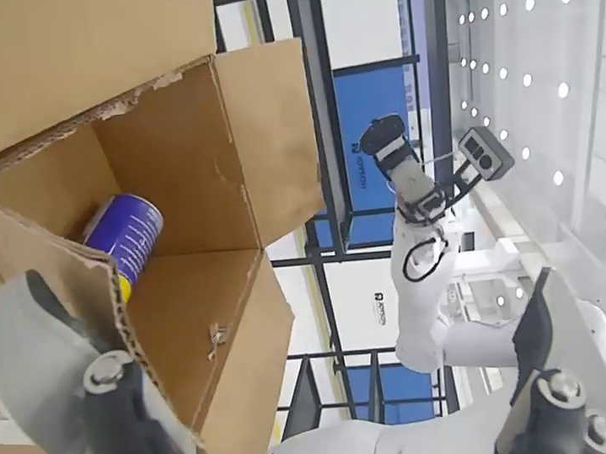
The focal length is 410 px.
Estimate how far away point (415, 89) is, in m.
3.010
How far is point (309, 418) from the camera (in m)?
1.859
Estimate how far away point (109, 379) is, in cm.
7.6
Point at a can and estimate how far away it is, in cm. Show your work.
Pixel: (126, 228)
Opposite edges: (87, 226), (149, 257)
Size in the image = √((149 - 87)² + (257 - 226)²) = 69 px
True size ≈ 6.5 cm
Distance = focal length · true size / size in the image = 410 · 6.5 / 69 = 38.6 cm
